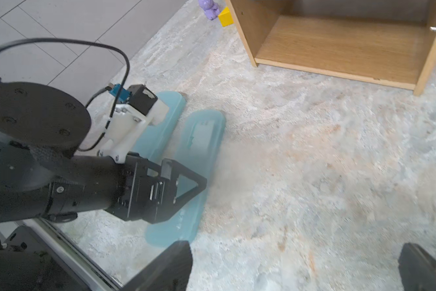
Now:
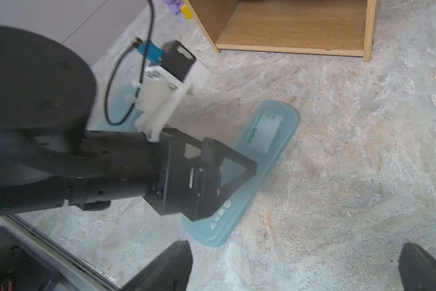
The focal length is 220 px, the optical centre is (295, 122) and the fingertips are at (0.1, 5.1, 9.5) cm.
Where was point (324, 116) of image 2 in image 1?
[370, 151]
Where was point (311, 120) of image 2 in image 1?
[356, 154]
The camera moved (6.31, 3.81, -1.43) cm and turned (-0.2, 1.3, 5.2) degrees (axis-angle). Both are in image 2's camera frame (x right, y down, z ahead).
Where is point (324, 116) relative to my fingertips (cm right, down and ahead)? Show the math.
In image 1: (370, 151)
Lens distortion: small
With the camera's turn undone = (370, 151) rotated by (0.2, -1.3, -5.2) degrees = (367, 143)
Parallax in x = 367 - 324 = 43 px
Pixels from centre = 367 - 295 = 72 px
Depth = (focal length × move right - pixels from centre × move ahead) / parallax = (220 × 6.31 - 72 × (-1.43)) / 43 = (1388.2 - (-102.96)) / 43 = 1491.16 / 43 = 34.7 cm
Right of the camera = (x - centre x) × depth / focal length = (324 - 295) × 34.7 / 220 = 4.6 cm
Down from the camera = (y - centre y) × depth / focal length = (116 - 122) × 34.7 / 220 = -0.9 cm
From the fingertips = (right, down, depth) - fingertips = (4.6, -0.9, 34.7) - (0.1, 5.1, 9.5) = (4.5, -6.0, 25.2) cm
If I closed now, would that point be between the fingertips? no
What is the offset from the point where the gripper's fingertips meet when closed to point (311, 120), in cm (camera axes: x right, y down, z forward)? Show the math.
In image 1: (356, 154)
Lens distortion: small
With the camera's turn undone = (356, 154) rotated by (0.2, -1.3, -5.2) degrees = (353, 148)
Parallax in x = 353 - 311 = 42 px
Pixels from centre = 353 - 295 = 58 px
Depth = (focal length × move right - pixels from centre × move ahead) / parallax = (220 × 6.31 - 58 × (-1.43)) / 42 = (1388.2 - (-82.94)) / 42 = 1471.14 / 42 = 35.0 cm
Right of the camera = (x - centre x) × depth / focal length = (311 - 295) × 35.0 / 220 = 2.5 cm
Down from the camera = (y - centre y) × depth / focal length = (120 - 122) × 35.0 / 220 = -0.3 cm
From the fingertips = (right, down, depth) - fingertips = (2.5, -0.3, 35.0) - (0.1, 5.1, 9.5) = (2.4, -5.4, 25.5) cm
If I closed now, would that point be between the fingertips? no
